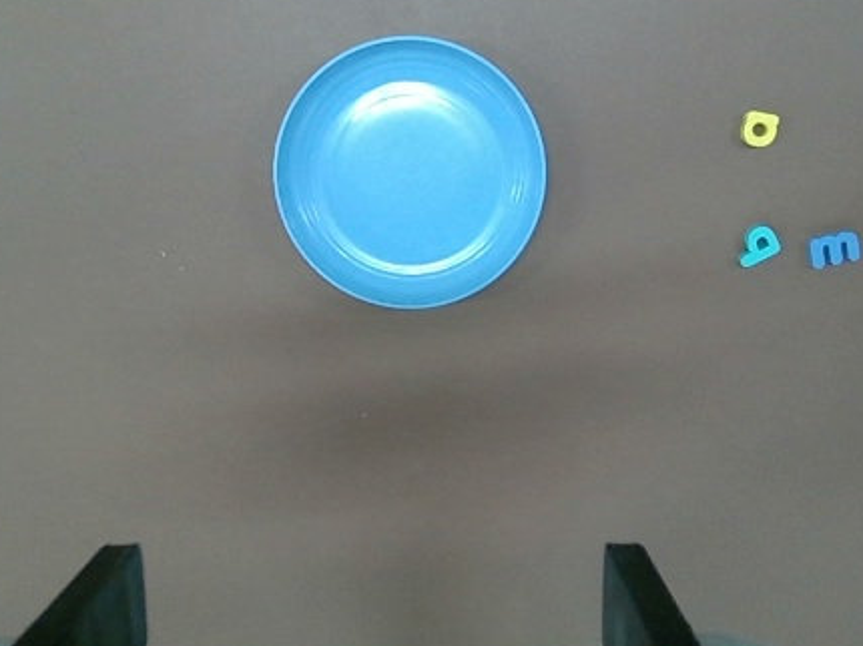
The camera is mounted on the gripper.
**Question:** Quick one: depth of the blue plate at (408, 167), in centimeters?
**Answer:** Estimated at 58.1 cm.

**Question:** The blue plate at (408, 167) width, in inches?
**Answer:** I'd say 7.8 in.

